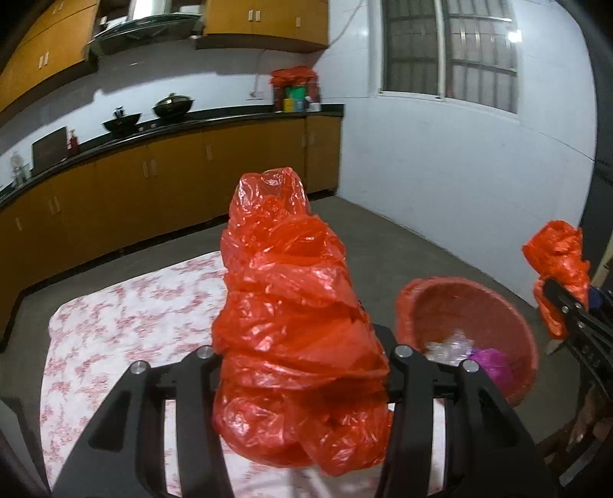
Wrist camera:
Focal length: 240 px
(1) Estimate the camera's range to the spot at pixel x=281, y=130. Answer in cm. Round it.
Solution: 156
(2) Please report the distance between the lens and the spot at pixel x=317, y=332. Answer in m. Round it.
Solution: 0.07
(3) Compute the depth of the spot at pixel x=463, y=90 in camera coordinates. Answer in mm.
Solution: 1036
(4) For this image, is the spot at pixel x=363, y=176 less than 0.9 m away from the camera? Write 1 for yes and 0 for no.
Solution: 0
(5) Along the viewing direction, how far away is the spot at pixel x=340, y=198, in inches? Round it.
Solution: 84
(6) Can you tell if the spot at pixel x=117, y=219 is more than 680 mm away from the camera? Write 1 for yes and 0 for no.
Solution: 1
